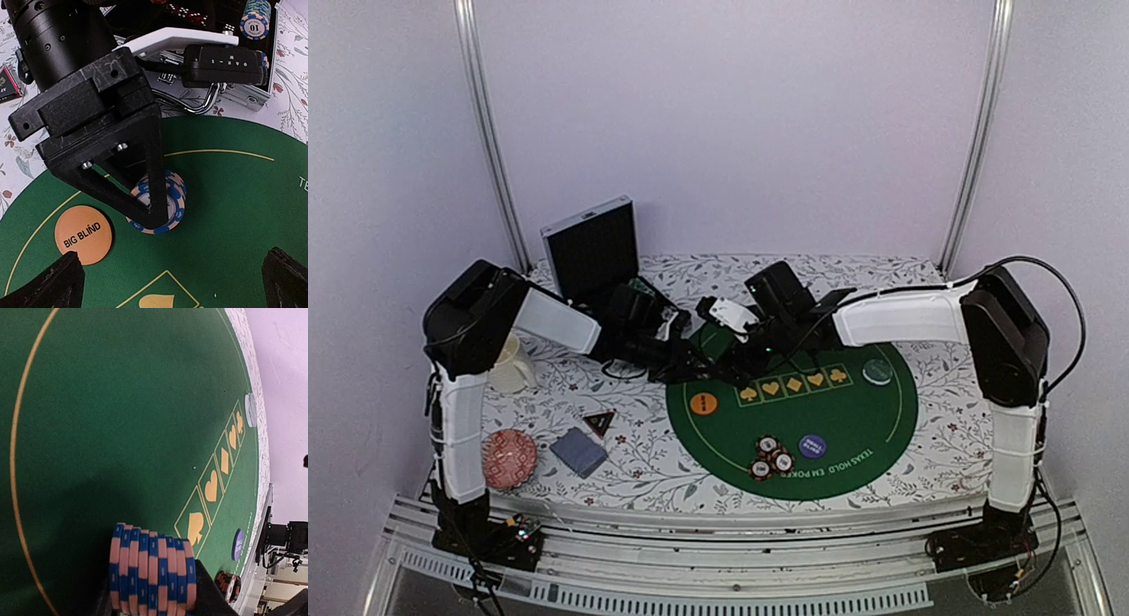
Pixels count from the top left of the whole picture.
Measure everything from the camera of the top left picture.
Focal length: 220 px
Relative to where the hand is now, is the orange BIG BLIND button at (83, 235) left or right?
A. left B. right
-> A
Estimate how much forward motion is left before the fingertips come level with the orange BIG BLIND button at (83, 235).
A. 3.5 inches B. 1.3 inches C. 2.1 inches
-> C
